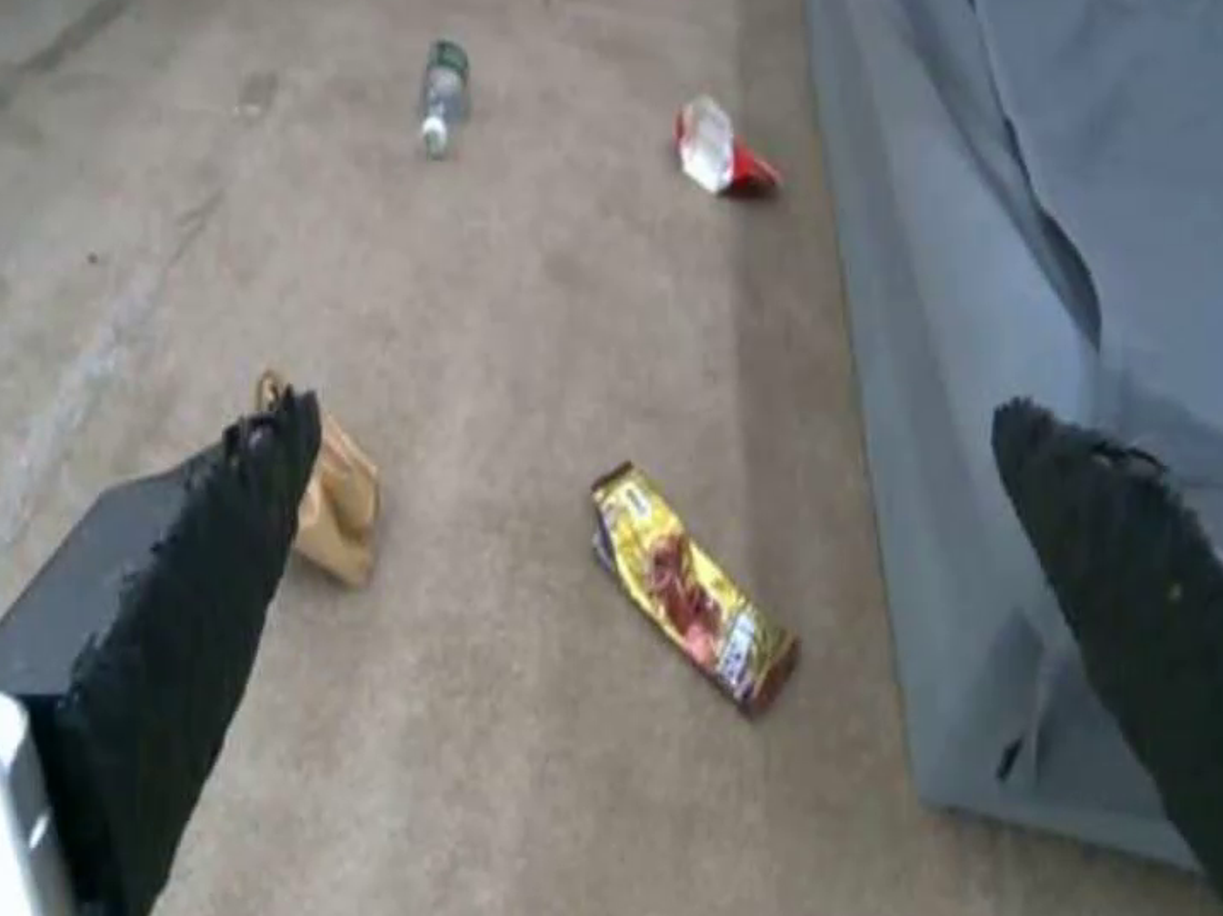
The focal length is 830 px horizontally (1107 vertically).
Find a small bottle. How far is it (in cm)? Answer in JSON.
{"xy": [446, 103], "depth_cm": 112.9}
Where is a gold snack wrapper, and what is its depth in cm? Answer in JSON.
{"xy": [672, 580], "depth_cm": 70.6}
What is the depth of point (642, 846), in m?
0.58
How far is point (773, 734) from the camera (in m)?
0.65
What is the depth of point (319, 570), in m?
0.69
